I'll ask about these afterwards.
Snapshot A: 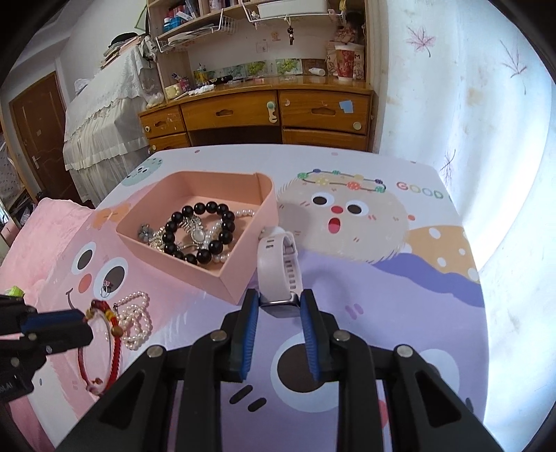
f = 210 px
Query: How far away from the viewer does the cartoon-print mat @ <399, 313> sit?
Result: 157 mm
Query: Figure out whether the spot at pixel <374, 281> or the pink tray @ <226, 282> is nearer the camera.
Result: the pink tray @ <226, 282>
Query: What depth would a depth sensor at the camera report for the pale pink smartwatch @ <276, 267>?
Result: 119 mm
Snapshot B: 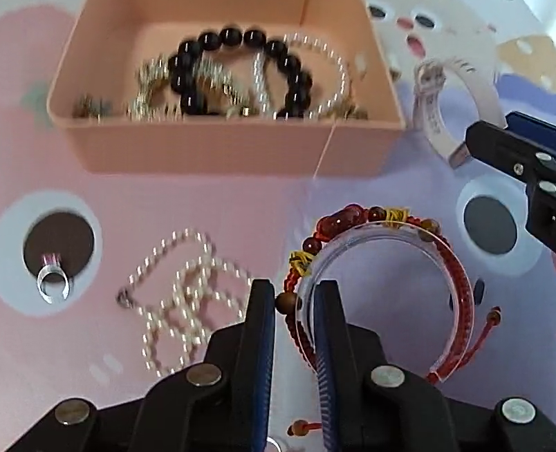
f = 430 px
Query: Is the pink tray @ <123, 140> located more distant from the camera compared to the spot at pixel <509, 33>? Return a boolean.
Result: false
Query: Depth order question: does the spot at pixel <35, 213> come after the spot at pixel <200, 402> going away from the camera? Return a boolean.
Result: true
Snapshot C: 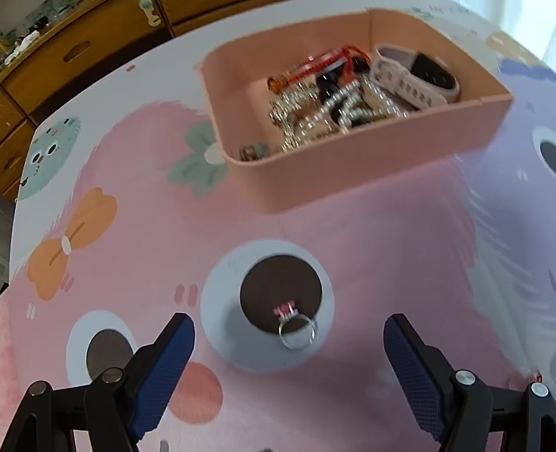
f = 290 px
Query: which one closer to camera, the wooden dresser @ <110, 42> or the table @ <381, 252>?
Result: the table
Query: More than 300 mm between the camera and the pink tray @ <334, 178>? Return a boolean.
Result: false
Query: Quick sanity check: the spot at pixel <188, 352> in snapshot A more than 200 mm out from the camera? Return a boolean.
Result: false
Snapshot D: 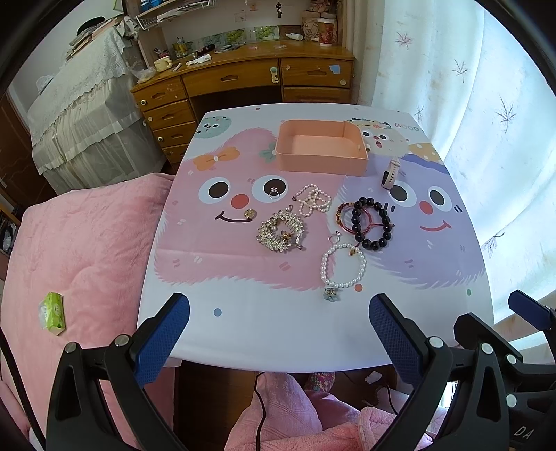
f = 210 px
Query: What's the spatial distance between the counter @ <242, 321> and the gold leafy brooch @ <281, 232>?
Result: 152 mm
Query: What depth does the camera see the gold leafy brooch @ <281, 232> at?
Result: 345 mm
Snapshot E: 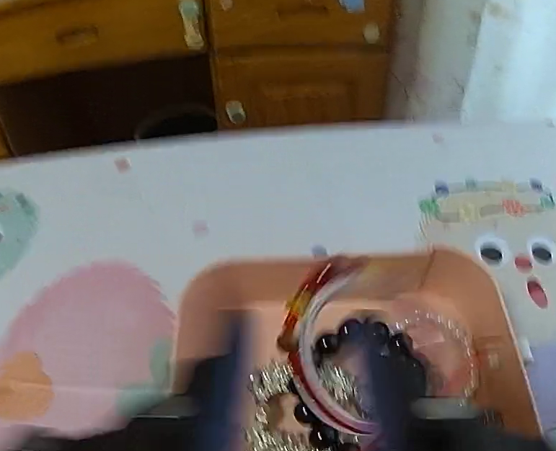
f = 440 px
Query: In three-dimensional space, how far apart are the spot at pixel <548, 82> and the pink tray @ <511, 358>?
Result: 394 mm
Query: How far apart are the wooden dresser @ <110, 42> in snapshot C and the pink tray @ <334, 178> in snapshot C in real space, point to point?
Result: 767 mm
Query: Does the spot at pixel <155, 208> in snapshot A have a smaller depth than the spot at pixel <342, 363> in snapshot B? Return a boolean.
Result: false
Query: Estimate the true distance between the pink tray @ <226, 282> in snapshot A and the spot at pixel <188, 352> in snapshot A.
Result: 84 mm
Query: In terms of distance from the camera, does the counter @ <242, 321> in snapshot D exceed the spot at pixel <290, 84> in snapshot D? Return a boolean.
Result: false
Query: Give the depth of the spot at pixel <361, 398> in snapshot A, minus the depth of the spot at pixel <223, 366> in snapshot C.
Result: -82 mm
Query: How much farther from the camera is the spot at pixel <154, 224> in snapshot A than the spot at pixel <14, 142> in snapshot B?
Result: 34 mm
